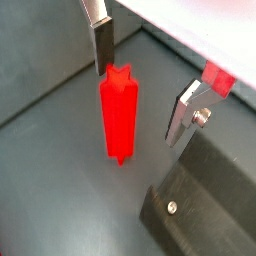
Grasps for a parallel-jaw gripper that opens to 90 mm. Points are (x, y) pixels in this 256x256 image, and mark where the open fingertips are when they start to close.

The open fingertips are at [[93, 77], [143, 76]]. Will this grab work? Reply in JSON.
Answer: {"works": false, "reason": "misses"}

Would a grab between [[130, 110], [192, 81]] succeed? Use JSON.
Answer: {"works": false, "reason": "finger_hits_object"}

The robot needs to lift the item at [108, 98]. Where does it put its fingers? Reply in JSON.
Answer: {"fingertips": [[90, 107], [146, 105]]}

